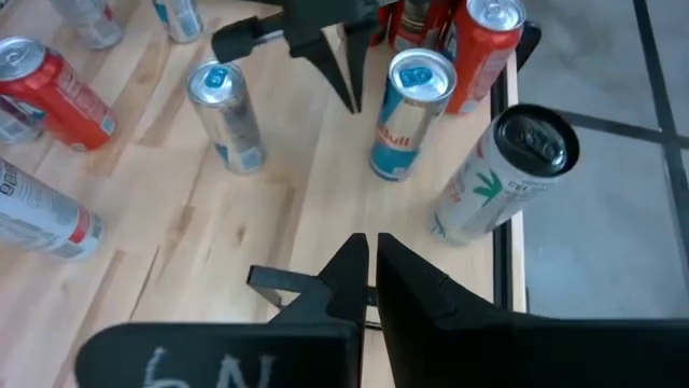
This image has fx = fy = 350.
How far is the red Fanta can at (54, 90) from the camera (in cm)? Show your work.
True size ≈ 6.1 cm
Endpoints: (35, 116), (71, 67)
Size in the image = sqrt((71 - 35)^2 + (116 - 67)^2) = 61 px
Distance from the camera = focal length * true size / size in the image = 350 * 6.1 / 61 = 35.0 cm
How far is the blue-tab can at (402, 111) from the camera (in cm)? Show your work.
True size ≈ 4.4 cm
Endpoints: (382, 101), (431, 126)
Size in the image = sqrt((431 - 382)^2 + (126 - 101)^2) = 55 px
Distance from the camera = focal length * true size / size in the image = 350 * 4.4 / 55 = 28.0 cm
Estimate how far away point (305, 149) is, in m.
0.44
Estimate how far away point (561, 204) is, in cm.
134.1
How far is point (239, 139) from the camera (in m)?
0.36
